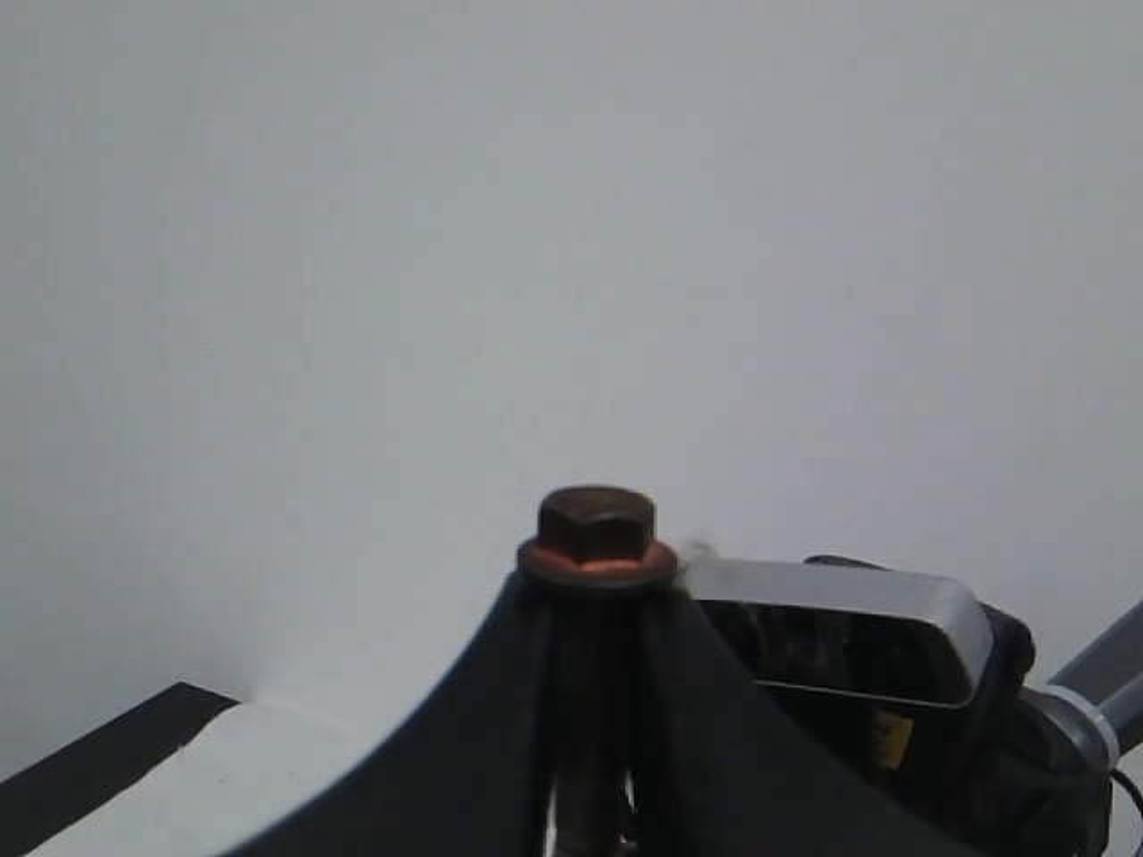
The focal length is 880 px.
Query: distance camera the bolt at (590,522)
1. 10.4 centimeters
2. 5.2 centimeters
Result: 1
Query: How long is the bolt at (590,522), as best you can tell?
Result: 1.4 centimeters
